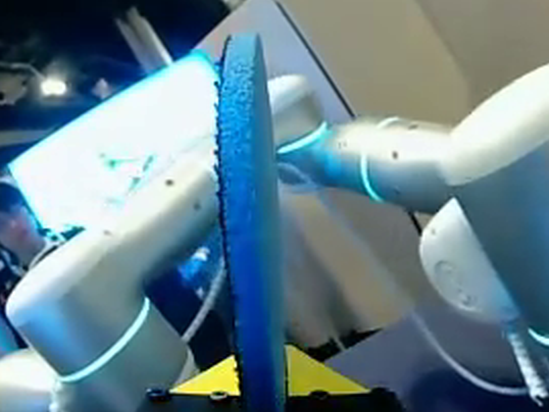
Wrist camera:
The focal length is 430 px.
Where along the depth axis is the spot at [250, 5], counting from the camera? 5.9 ft
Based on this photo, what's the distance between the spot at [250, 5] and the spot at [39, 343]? 5.9 ft
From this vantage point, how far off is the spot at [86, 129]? 5.7 ft
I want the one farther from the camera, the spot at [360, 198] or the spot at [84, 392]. the spot at [360, 198]
